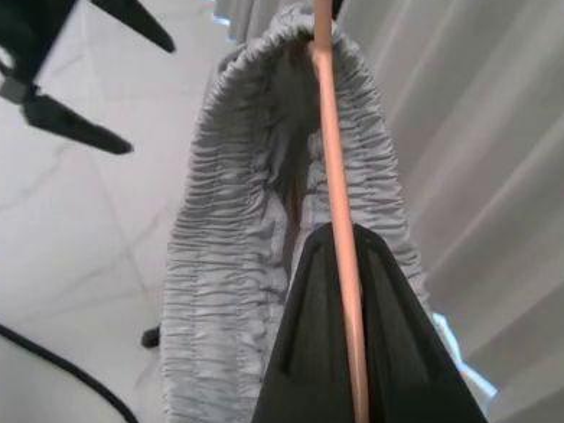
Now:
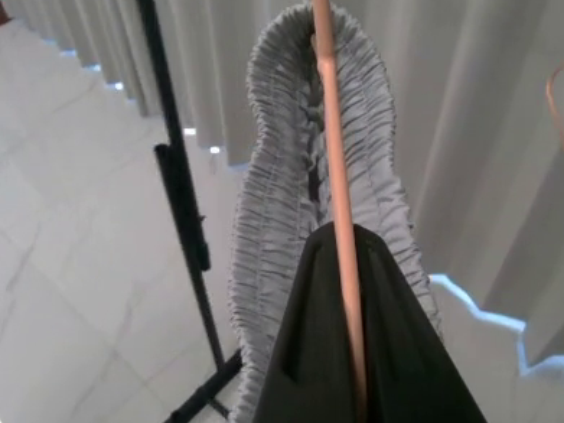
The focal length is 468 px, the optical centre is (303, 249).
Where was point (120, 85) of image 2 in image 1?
[227, 22]
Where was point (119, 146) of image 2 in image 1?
[202, 75]
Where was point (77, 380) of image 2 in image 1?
[85, 260]
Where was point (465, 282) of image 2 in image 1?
[460, 332]
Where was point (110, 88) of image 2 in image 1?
[216, 21]
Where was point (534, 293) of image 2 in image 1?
[518, 368]
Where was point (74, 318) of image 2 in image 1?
[104, 205]
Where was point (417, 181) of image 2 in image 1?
[461, 224]
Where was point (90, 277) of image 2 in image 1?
[132, 177]
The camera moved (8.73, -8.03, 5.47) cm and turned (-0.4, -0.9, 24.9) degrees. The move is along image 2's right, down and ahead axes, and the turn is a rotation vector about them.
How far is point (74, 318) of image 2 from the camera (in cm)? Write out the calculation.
Same point in image 1: (104, 205)
Lens distortion: small
Corrected for the turn = (104, 205) rotated by (0.4, 0.9, -24.9) degrees = (112, 288)
Shift in x = 112 - 74 = 38 px
Pixels from centre = 112 - 303 = -191 px
Depth = (focal length * move right - pixels from centre * move ahead) / shift = (468 * 8.73 - (-191) * 5.47) / 38 = (4085.64 - (-1044.77)) / 38 = 5130.41 / 38 = 135.0 cm
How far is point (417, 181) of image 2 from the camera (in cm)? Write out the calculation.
Same point in image 1: (461, 224)
Lens distortion: small
Corrected for the turn = (461, 224) rotated by (0.4, 0.9, -24.9) degrees = (443, 155)
Shift in x = 443 - 417 = 26 px
Pixels from centre = 443 - 303 = 140 px
Depth = (focal length * move right - pixels from centre * move ahead) / shift = (468 * 8.73 - 140 * 5.47) / 26 = (4085.64 - 765.8) / 26 = 3319.84 / 26 = 127.7 cm
